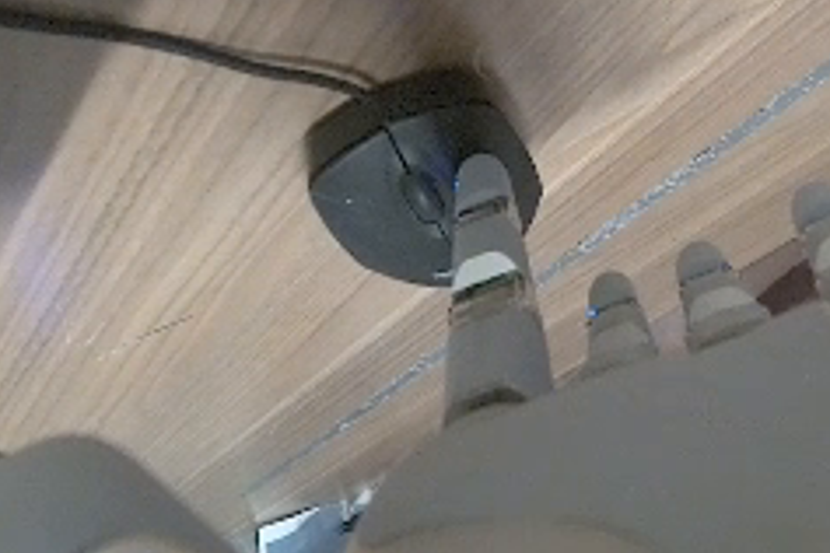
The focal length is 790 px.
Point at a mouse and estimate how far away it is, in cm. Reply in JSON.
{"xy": [397, 134], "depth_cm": 19.0}
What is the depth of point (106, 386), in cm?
31.1
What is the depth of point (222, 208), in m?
0.221
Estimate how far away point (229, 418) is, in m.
0.420
